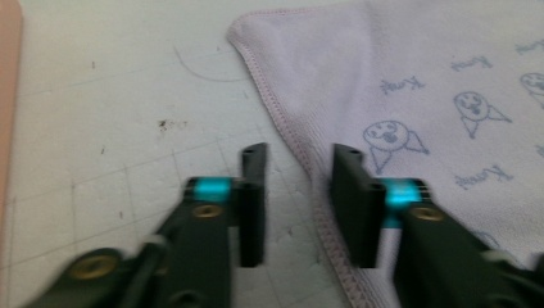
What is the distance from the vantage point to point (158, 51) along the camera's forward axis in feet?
0.506

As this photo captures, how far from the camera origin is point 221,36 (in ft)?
0.542

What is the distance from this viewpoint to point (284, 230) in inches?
4.16

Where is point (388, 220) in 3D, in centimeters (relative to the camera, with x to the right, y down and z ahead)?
(3.1, 1.8, 7.4)

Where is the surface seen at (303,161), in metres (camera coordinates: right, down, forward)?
(0.014, 0.003, 0.122)

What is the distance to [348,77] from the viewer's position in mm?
154

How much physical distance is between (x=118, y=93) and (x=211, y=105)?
46mm

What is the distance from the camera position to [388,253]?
8.8 centimetres

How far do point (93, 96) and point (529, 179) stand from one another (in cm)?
20.8

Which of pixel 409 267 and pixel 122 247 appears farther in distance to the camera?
pixel 122 247

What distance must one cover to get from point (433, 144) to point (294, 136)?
0.221 feet

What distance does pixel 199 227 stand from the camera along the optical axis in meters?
0.063

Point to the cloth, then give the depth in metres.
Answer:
[416,77], 0.159 metres

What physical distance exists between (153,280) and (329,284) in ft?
0.210

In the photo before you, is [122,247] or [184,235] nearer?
[184,235]

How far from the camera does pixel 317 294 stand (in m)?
0.095

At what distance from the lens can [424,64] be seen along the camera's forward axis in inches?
6.53

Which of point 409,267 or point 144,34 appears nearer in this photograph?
point 409,267
